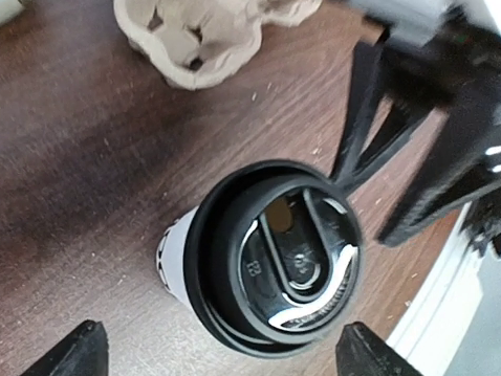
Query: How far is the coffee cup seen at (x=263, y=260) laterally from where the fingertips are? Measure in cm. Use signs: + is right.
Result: 1.5
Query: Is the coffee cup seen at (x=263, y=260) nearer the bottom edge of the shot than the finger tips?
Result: no
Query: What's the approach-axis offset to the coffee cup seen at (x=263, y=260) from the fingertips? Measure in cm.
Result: 4.2
